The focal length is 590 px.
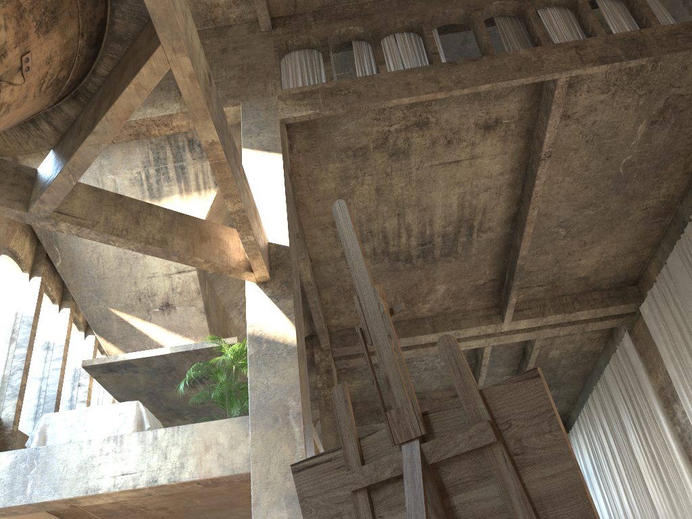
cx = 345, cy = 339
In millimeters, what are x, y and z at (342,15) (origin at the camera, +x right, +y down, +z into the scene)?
(-54, -5722, 10468)

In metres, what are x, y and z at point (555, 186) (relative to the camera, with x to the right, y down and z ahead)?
(4.23, -3.11, 12.01)

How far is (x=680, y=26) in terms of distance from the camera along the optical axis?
9314 mm

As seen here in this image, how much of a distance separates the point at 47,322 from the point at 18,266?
4321 millimetres

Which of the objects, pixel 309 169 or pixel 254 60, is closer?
pixel 254 60

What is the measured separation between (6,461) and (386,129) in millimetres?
7714

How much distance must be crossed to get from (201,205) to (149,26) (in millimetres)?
4898

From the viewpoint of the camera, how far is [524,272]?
14.5 meters

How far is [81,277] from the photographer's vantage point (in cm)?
1023

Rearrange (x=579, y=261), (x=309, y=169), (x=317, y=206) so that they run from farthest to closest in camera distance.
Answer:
(x=579, y=261) → (x=317, y=206) → (x=309, y=169)

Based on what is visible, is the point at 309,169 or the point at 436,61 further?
the point at 309,169

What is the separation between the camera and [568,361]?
1888 centimetres

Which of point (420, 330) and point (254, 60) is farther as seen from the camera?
point (420, 330)

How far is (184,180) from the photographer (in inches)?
394

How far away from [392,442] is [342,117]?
9547mm

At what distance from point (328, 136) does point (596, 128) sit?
16.1ft

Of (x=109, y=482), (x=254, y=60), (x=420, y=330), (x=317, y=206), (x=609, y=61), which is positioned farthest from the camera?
(x=420, y=330)

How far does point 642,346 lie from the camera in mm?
15714

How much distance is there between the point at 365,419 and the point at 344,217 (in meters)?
19.0

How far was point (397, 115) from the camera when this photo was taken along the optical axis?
1013 cm

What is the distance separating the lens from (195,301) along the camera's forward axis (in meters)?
10.2

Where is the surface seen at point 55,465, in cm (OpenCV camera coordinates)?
(-348, 150, 710)

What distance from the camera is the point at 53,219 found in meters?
6.35
